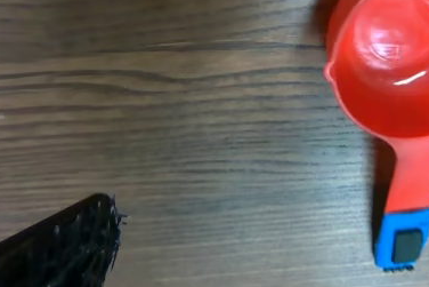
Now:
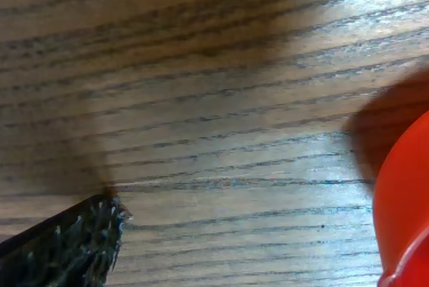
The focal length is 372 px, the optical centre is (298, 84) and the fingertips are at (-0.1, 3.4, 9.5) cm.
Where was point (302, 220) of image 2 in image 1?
[283, 77]
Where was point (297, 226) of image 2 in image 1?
[280, 82]
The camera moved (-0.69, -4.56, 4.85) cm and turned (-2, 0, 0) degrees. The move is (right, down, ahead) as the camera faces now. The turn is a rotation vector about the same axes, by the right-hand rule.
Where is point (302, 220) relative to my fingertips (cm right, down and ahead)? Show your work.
Match in image 1: (283, 77)
Lens distortion: small
With the camera's turn undone = (283, 77) rotated by (2, 0, 0) degrees = (283, 64)
Disparity in y = 64 - 220 = -156 px
Pixels from centre = 64 - 84 = -20 px
Depth = (focal length * move down - pixels from centre * move ahead) / disparity = (372 * (-4.56) - (-20) * 4.85) / (-156) = (-1696.32 - (-97)) / (-156) = -1599.32 / (-156) = 10.3 cm
Right of the camera = (x - centre x) * depth / focal length = (302 - 298) * 10.3 / 372 = 0.1 cm
Down from the camera = (y - centre y) * depth / focal length = (220 - 84) * 10.3 / 372 = 3.8 cm
From the fingertips = (right, down, depth) - fingertips = (0.1, 3.8, 10.3) - (-0.1, 3.4, 9.5) = (0.2, 0.4, 0.8) cm
Would closing now pinch that exact spot? maybe
